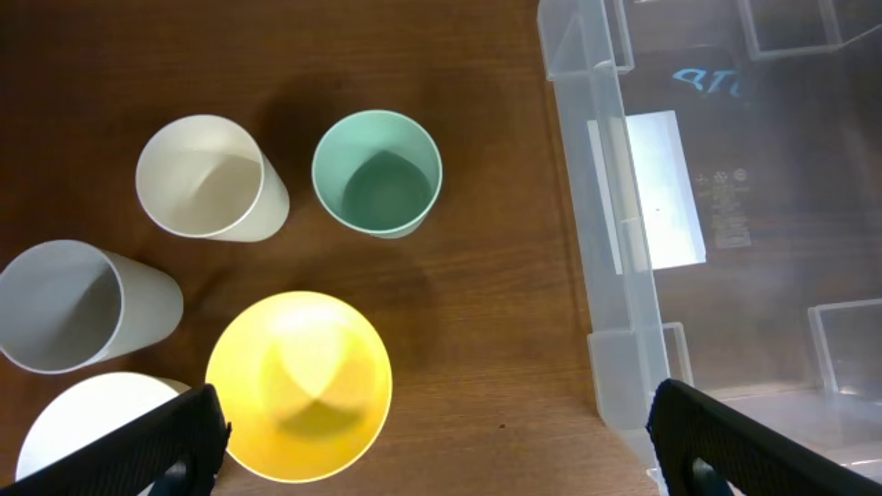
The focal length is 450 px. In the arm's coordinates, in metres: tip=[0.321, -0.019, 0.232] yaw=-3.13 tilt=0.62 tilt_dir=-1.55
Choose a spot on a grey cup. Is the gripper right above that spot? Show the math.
Grey cup: pixel (76, 306)
Where the gripper would land: (442, 348)
Offset right in the picture: about -0.255 m
Offset up in the picture: about 0.026 m
Picture right, in the arm's axes = (cos(yaw), sin(yaw)) = (cos(-3.13), sin(-3.13)) = (-1.000, -0.012)
Picture up, in the arm's axes = (-sin(yaw), cos(yaw)) = (0.012, -1.000)
Move = offset right * picture right + offset up * picture up = -0.255 * (-1.000, -0.012) + 0.026 * (0.012, -1.000) = (0.255, -0.023) m
Target = tip + move = (0.321, -0.019) + (0.255, -0.023) = (0.576, -0.042) m
Distance to move = sqrt(0.255^2 + (-0.023)^2) = 0.256 m
Lined up (within 0.02 m)? 0.256 >= 0.02, so no
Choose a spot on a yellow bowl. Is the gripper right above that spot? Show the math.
Yellow bowl: pixel (299, 386)
Where the gripper would land: (442, 348)
Offset right in the picture: about -0.105 m
Offset up in the picture: about -0.029 m
Picture right, in the arm's axes = (cos(yaw), sin(yaw)) = (cos(-3.13), sin(-3.13)) = (-1.000, -0.012)
Picture up, in the arm's axes = (-sin(yaw), cos(yaw)) = (0.012, -1.000)
Move = offset right * picture right + offset up * picture up = -0.105 * (-1.000, -0.012) + (-0.029) * (0.012, -1.000) = (0.105, 0.030) m
Target = tip + move = (0.321, -0.019) + (0.105, 0.030) = (0.426, 0.011) m
Distance to move = sqrt(0.105^2 + 0.030^2) = 0.109 m
Lined up (within 0.02 m)? 0.109 >= 0.02, so no
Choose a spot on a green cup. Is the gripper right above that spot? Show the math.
Green cup: pixel (375, 171)
Where the gripper would land: (442, 348)
Offset right in the picture: about -0.053 m
Offset up in the picture: about 0.135 m
Picture right, in the arm's axes = (cos(yaw), sin(yaw)) = (cos(-3.13), sin(-3.13)) = (-1.000, -0.012)
Picture up, in the arm's axes = (-sin(yaw), cos(yaw)) = (0.012, -1.000)
Move = offset right * picture right + offset up * picture up = -0.053 * (-1.000, -0.012) + 0.135 * (0.012, -1.000) = (0.055, -0.134) m
Target = tip + move = (0.321, -0.019) + (0.055, -0.134) = (0.376, -0.153) m
Distance to move = sqrt(0.055^2 + (-0.134)^2) = 0.145 m
Lined up (within 0.02 m)? 0.145 >= 0.02, so no
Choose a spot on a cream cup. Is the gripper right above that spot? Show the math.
Cream cup: pixel (208, 177)
Where the gripper would land: (442, 348)
Offset right in the picture: about -0.172 m
Offset up in the picture: about 0.121 m
Picture right, in the arm's axes = (cos(yaw), sin(yaw)) = (cos(-3.13), sin(-3.13)) = (-1.000, -0.012)
Picture up, in the arm's axes = (-sin(yaw), cos(yaw)) = (0.012, -1.000)
Move = offset right * picture right + offset up * picture up = -0.172 * (-1.000, -0.012) + 0.121 * (0.012, -1.000) = (0.173, -0.119) m
Target = tip + move = (0.321, -0.019) + (0.173, -0.119) = (0.494, -0.138) m
Distance to move = sqrt(0.173^2 + (-0.119)^2) = 0.210 m
Lined up (within 0.02 m)? 0.210 >= 0.02, so no
